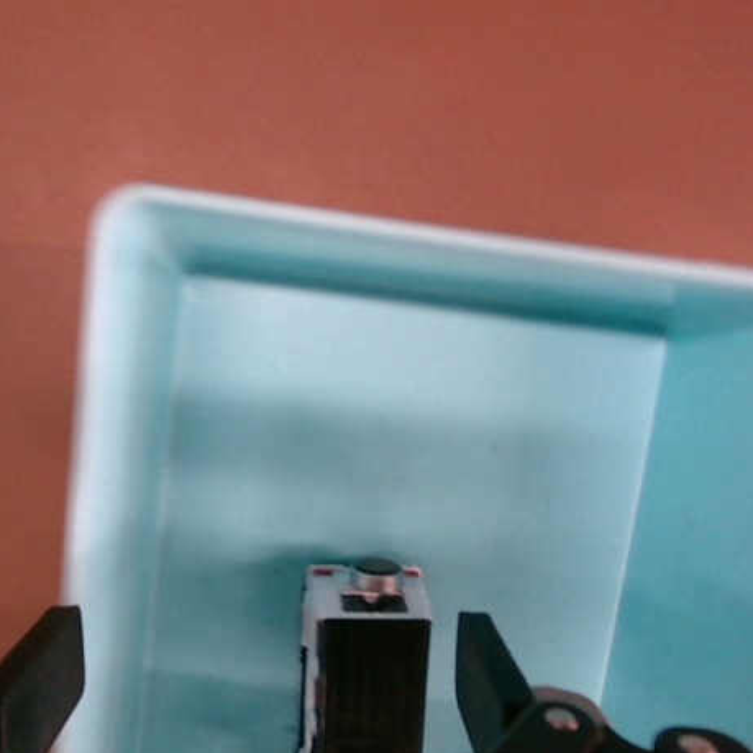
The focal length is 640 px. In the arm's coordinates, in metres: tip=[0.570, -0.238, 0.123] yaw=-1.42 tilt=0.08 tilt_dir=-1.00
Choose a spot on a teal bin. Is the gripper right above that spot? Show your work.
Teal bin: pixel (588, 433)
Spot straight below the gripper: (271, 506)
Error right in the picture ≈ 0.147 m
Error up in the picture ≈ 0.029 m
Picture right, in the arm's axes = (cos(yaw), sin(yaw)) = (cos(-1.42), sin(-1.42)) = (0.150, -0.989)
Picture up, in the arm's axes = (-sin(yaw), cos(yaw)) = (0.989, 0.150)
Move = error right × picture right + error up × picture up = 0.147 × (0.150, -0.989) + 0.029 × (0.989, 0.150) = (0.051, -0.141) m
New position = tip + move = (0.570, -0.238) + (0.051, -0.141) = (0.621, -0.379) m
Length of the move = √(0.051² + (-0.141)²) = 0.150 m
Lined up (within 0.02 m)? 0.150 ≥ 0.02, so no
